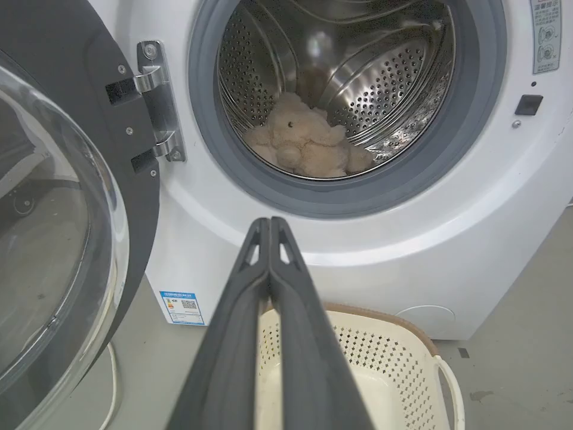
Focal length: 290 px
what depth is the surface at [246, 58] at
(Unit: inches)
24.6 inches
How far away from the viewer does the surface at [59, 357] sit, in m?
0.234 metres
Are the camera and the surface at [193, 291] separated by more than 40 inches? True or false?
false
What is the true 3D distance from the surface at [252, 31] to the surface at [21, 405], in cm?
67.7 centimetres
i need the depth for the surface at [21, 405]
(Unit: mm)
216 millimetres
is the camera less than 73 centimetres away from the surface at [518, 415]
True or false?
true
